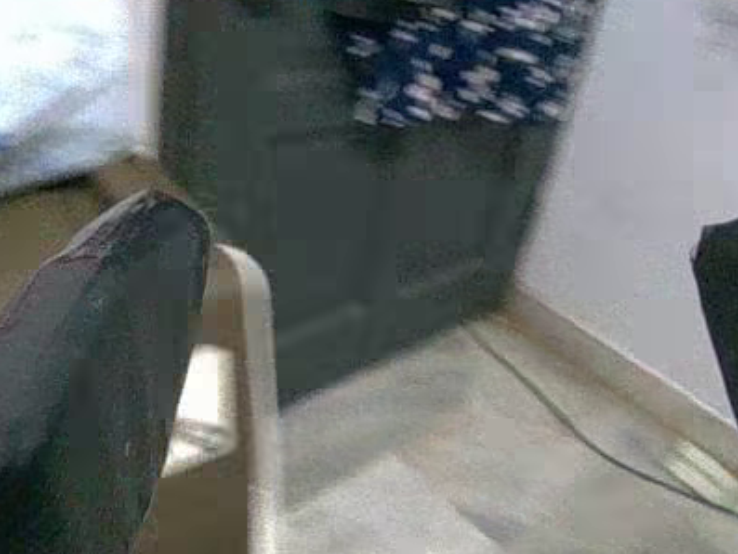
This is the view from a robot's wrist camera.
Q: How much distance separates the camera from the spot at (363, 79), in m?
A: roughly 0.933 m
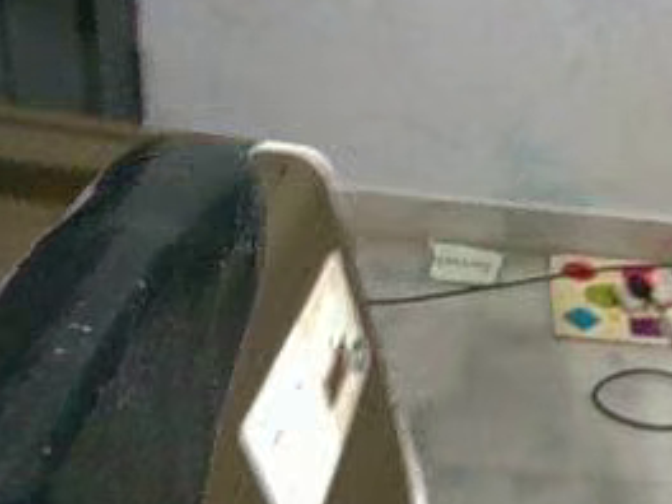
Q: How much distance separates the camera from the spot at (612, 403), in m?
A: roughly 1.270 m
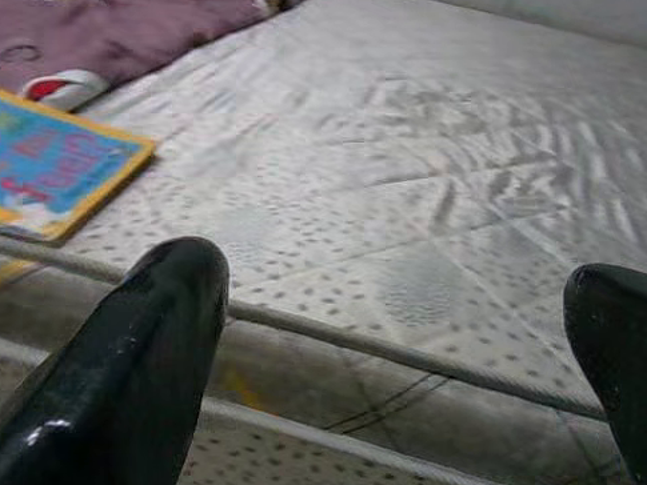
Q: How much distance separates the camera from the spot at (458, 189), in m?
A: roughly 0.542 m
